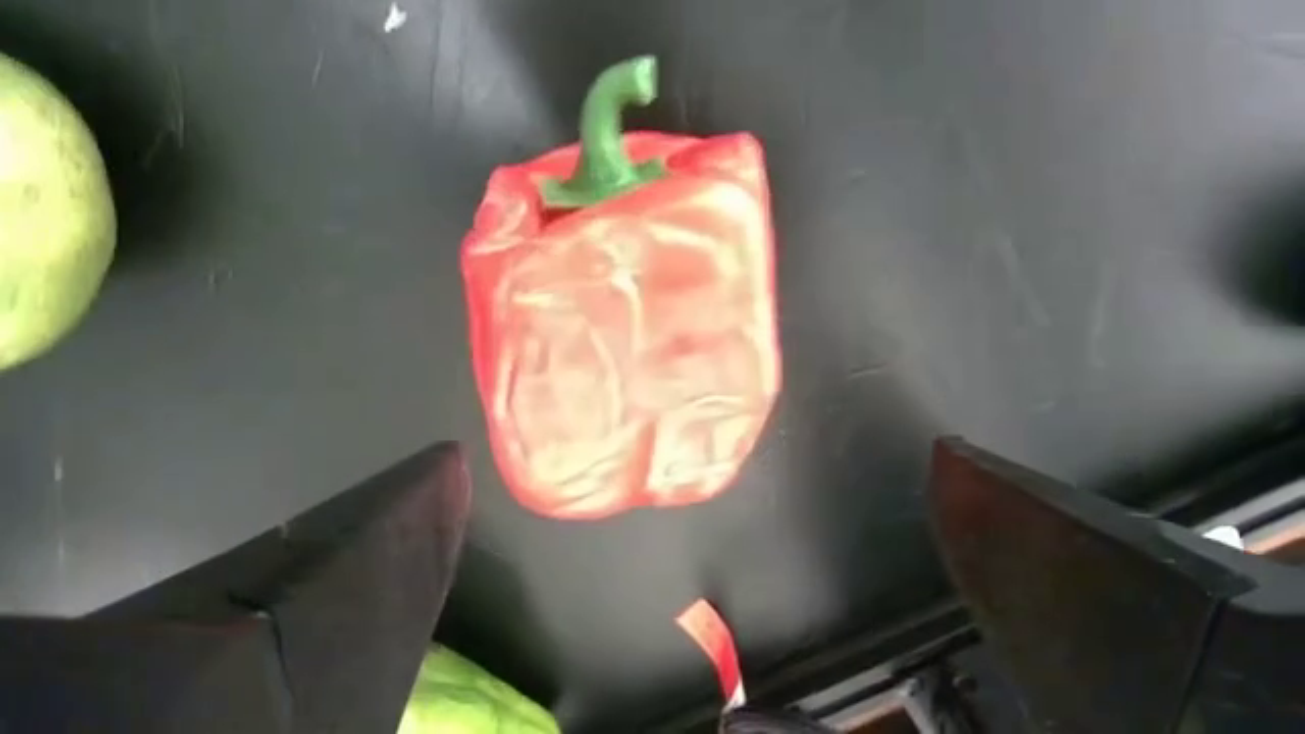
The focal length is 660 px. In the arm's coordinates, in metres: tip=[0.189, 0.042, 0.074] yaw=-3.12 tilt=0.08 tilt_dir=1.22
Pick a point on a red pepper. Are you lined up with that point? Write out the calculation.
Red pepper: pixel (622, 327)
Going straight down, the gripper lands at: (707, 420)
Gap right in the picture ≈ -0.016 m
Gap up in the picture ≈ 0.018 m
Picture right, in the arm's axes = (cos(yaw), sin(yaw)) = (cos(-3.12), sin(-3.12)) = (-1.000, -0.022)
Picture up, in the arm's axes = (-sin(yaw), cos(yaw)) = (0.022, -1.000)
Move = gap right × picture right + gap up × picture up = -0.016 × (-1.000, -0.022) + 0.018 × (0.022, -1.000) = (0.016, -0.018) m
Goal = tip + move = (0.189, 0.042) + (0.016, -0.018) = (0.205, 0.024) m
Length of the move = √(0.016² + (-0.018)²) = 0.024 m
Lined up (within 0.02 m)? 0.024 ≥ 0.02, so no
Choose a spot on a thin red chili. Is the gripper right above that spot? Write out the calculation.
Thin red chili: pixel (710, 649)
Going straight down, the gripper lands at: (707, 420)
Gap right in the picture ≈ 0.010 m
Gap up in the picture ≈ -0.127 m
Picture right, in the arm's axes = (cos(yaw), sin(yaw)) = (cos(-3.12), sin(-3.12)) = (-1.000, -0.022)
Picture up, in the arm's axes = (-sin(yaw), cos(yaw)) = (0.022, -1.000)
Move = gap right × picture right + gap up × picture up = 0.010 × (-1.000, -0.022) + (-0.127) × (0.022, -1.000) = (-0.013, 0.127) m
Goal = tip + move = (0.189, 0.042) + (-0.013, 0.127) = (0.176, 0.169) m
Length of the move = √((-0.013)² + 0.127²) = 0.128 m
Lined up (within 0.02 m)? 0.128 ≥ 0.02, so no
